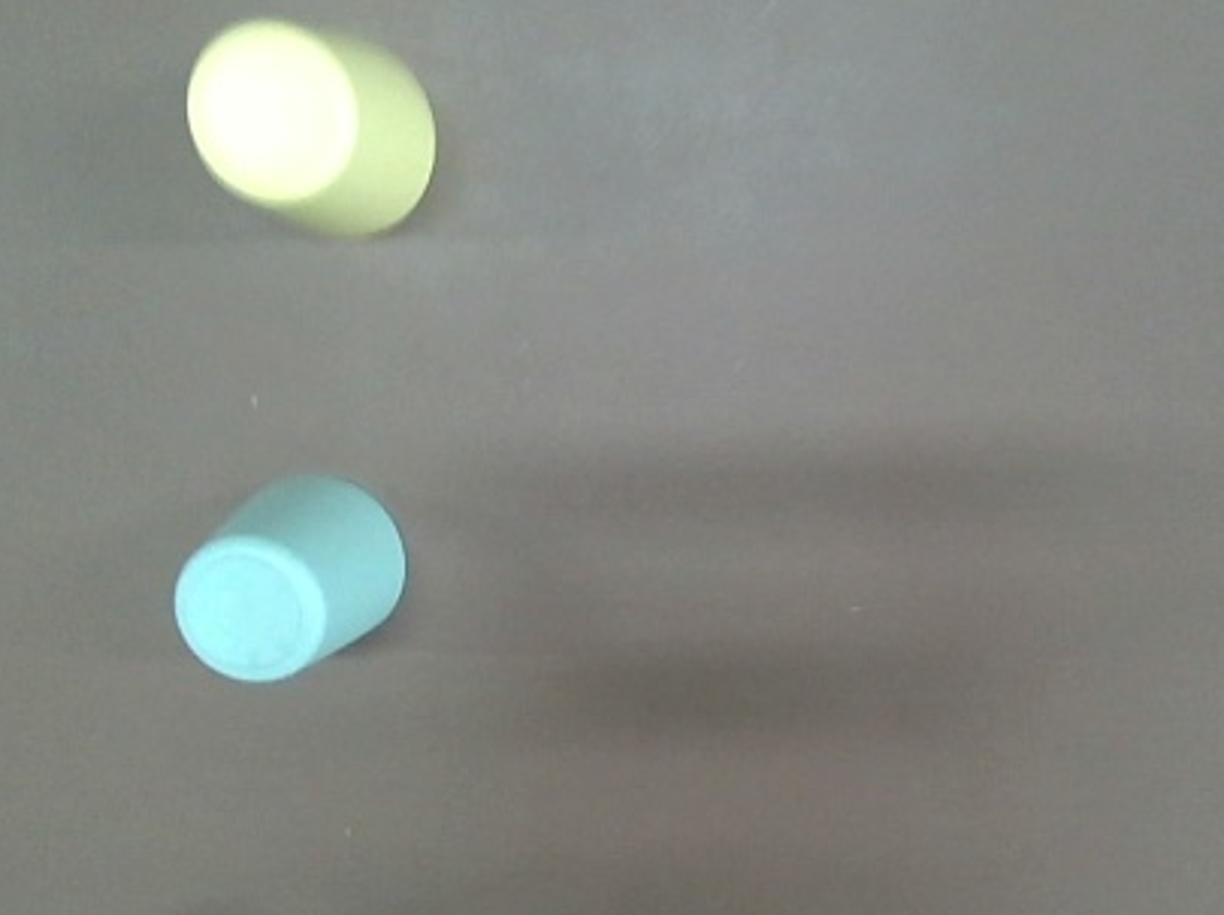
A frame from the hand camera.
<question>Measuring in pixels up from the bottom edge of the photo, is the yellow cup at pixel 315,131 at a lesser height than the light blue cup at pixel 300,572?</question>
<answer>no</answer>
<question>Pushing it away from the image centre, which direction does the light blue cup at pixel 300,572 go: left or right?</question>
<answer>left</answer>
